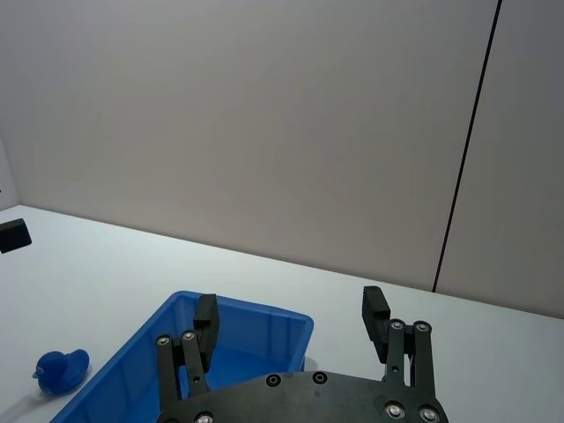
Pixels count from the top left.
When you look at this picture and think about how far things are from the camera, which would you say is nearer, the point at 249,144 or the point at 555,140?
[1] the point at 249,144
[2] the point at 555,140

[2]

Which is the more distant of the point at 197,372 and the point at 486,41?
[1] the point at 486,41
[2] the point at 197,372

[1]

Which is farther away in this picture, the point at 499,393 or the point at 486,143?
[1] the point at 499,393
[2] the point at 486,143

[2]

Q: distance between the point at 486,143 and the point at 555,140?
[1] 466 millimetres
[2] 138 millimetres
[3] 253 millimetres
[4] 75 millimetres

[4]

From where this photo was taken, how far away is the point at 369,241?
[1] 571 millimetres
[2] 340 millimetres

[1]

